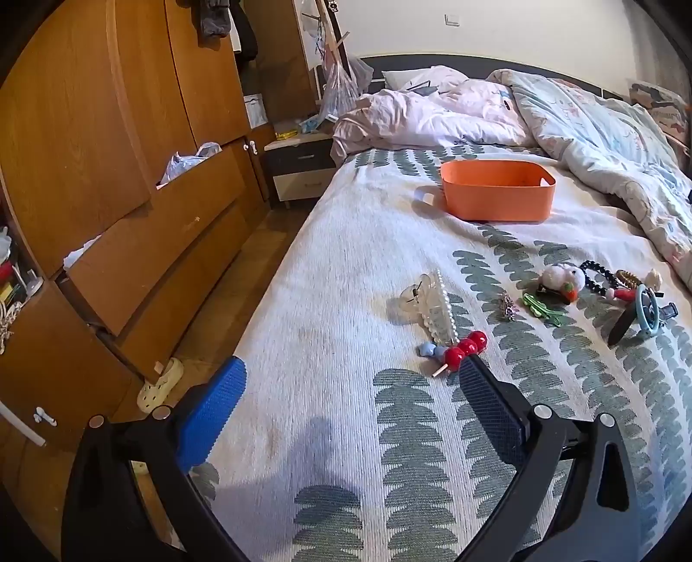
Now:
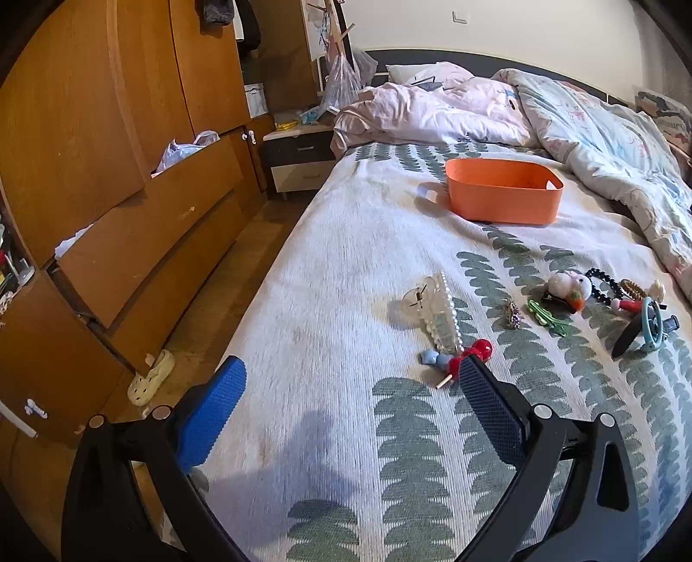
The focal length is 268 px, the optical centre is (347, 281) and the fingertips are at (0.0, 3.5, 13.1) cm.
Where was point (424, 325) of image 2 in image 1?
[421, 320]
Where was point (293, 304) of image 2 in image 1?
[298, 305]
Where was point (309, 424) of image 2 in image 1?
[314, 414]
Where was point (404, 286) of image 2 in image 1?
[402, 284]
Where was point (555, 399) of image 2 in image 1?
[551, 387]
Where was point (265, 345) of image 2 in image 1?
[271, 343]
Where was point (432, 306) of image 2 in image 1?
[428, 301]
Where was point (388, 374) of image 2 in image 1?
[388, 366]
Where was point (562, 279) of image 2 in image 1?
[555, 271]
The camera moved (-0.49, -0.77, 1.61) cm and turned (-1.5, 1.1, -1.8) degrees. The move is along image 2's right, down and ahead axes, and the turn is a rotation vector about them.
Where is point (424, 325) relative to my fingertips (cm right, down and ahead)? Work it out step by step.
Match in image 1: (421, 320)
Lens distortion: small
With the camera's turn undone = (421, 320) rotated by (1.5, -1.1, 1.8) degrees = (414, 315)
Parallax in x = 414 - 424 = -10 px
Pixels from centre = 414 - 347 = 67 px
Depth = (focal length * move right - pixels from centre * move ahead) / parallax = (268 * (-0.49) - 67 * 1.61) / (-10) = (-131.32 - 107.87) / (-10) = -239.19 / (-10) = 23.9 cm
Right of the camera ≈ 7.1 cm
Down from the camera ≈ 4.0 cm
Offset = (right, down, depth) - fingertips = (7.1, 4.0, 23.9) - (0.0, 3.5, 13.1) = (7.1, 0.5, 10.8) cm
If I closed now, would that point be between the fingertips? no
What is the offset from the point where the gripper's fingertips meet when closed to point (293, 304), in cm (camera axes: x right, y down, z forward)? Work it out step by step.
Match in image 1: (298, 305)
Lens distortion: small
With the camera's turn undone = (298, 305) rotated by (1.5, -1.1, 1.8) degrees = (292, 296)
Parallax in y = 296 - 304 = -8 px, too small to triangulate
Estimated depth ≈ 28.9 cm
Right of the camera = (x - centre x) * depth / focal length = (293 - 347) * 28.9 / 268 = -5.8 cm
Down from the camera = (y - centre y) * depth / focal length = (304 - 281) * 28.9 / 268 = 2.5 cm
Offset = (right, down, depth) - fingertips = (-5.8, 2.5, 28.9) - (0.0, 3.5, 13.1) = (-5.8, -1.0, 15.8) cm
If I closed now, would that point be between the fingertips? no
